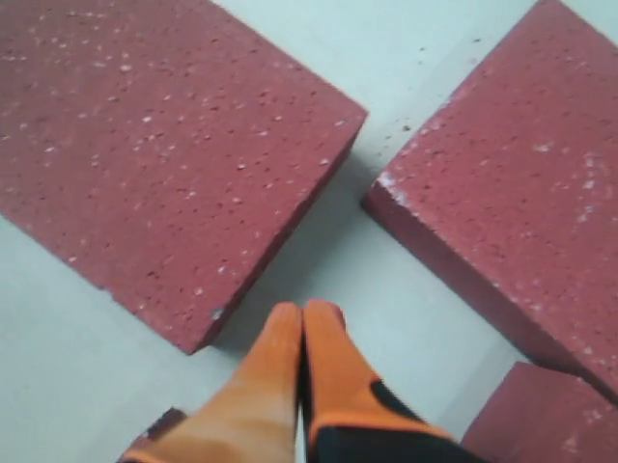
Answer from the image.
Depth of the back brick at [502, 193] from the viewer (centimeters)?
Roughly 19.4 cm from the viewpoint.
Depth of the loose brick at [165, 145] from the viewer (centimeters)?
Roughly 18.3 cm from the viewpoint.
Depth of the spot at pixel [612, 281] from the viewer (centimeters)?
Roughly 19.1 cm from the viewpoint.
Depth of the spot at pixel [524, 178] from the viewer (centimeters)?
Roughly 19.5 cm from the viewpoint.
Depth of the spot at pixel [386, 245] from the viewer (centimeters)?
Roughly 23.3 cm from the viewpoint.
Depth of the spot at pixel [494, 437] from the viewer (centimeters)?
Roughly 20.0 cm from the viewpoint.
